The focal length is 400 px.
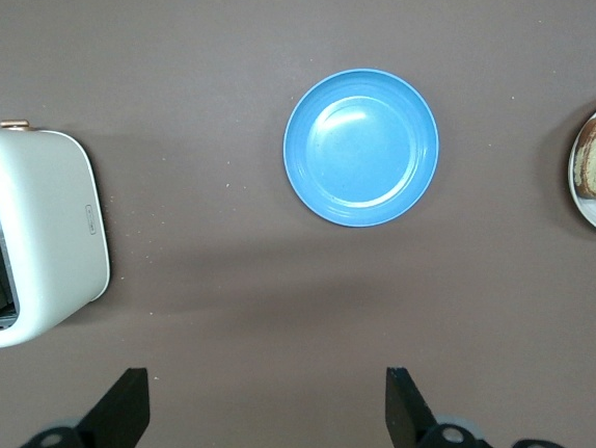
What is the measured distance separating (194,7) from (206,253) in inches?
12.45

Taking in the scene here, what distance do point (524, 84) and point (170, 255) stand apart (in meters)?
0.53

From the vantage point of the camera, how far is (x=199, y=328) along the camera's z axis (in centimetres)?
57.3

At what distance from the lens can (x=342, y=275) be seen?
22.19 inches

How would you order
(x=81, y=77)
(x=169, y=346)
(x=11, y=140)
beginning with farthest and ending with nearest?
(x=169, y=346)
(x=81, y=77)
(x=11, y=140)

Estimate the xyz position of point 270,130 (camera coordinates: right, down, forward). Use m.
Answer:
(-0.036, -0.123, 0.528)

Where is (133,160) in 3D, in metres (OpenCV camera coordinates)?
(-0.219, -0.084, 0.531)

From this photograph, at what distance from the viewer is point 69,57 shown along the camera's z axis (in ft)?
1.67

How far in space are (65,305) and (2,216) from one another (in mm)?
117

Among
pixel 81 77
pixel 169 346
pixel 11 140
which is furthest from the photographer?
pixel 169 346

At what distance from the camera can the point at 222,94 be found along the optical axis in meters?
0.52

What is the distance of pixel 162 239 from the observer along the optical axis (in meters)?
0.55

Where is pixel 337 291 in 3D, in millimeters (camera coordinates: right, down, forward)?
(56, 95, 567)

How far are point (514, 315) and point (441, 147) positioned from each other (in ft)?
0.87

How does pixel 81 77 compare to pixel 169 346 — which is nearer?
pixel 81 77

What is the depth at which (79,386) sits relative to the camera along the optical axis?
58.4 centimetres

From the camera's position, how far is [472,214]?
55.3 centimetres

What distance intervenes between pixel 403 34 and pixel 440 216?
24.3 centimetres

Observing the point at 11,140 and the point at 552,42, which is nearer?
the point at 11,140

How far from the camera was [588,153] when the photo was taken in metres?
0.51

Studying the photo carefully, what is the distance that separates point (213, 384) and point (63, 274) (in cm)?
27.1

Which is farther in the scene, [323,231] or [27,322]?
[323,231]

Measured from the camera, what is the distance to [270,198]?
0.54 meters
